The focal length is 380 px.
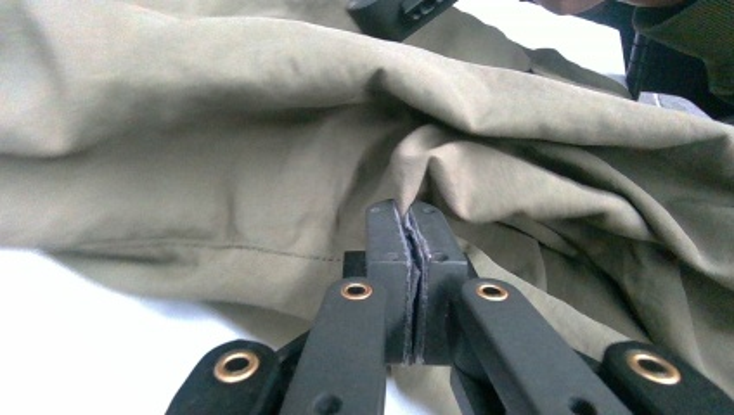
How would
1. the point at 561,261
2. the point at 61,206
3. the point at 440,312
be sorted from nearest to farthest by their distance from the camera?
the point at 440,312
the point at 61,206
the point at 561,261

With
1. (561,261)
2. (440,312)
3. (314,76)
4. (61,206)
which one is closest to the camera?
(440,312)

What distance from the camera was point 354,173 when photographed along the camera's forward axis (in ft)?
0.454

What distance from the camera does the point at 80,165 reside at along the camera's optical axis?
0.428 feet

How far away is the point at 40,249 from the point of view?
129mm

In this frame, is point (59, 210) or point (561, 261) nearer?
point (59, 210)

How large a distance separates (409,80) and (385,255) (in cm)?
5.0

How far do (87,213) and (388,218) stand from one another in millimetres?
103

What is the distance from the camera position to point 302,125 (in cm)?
13.6

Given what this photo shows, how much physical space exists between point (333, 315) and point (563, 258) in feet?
0.443

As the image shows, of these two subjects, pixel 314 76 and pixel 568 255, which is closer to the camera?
pixel 314 76

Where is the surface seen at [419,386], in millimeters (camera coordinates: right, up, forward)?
(18, -60, 127)

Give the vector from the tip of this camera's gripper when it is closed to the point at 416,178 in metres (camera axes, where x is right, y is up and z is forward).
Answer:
(0.004, 0.016, -0.008)

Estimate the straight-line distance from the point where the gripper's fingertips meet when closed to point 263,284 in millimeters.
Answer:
48

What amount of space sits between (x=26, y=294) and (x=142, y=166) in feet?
0.201

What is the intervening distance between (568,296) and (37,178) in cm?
20.3

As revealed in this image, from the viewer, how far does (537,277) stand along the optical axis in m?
0.153

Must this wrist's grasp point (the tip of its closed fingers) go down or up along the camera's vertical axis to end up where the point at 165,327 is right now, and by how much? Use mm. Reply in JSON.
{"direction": "down", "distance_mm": 36}

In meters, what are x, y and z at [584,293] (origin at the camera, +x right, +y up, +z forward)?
(0.090, -0.036, 0.156)

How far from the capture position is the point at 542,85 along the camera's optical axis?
11.0 centimetres

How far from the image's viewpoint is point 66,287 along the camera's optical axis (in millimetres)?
135

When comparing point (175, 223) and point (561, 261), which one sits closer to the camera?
point (175, 223)

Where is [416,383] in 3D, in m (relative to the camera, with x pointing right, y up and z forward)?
(0.017, -0.060, 0.127)

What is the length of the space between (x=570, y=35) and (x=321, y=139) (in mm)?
257

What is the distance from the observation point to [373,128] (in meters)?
0.136

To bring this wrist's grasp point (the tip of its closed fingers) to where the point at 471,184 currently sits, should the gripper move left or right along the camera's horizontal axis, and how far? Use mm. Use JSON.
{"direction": "right", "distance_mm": 21}

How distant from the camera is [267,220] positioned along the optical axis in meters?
0.132
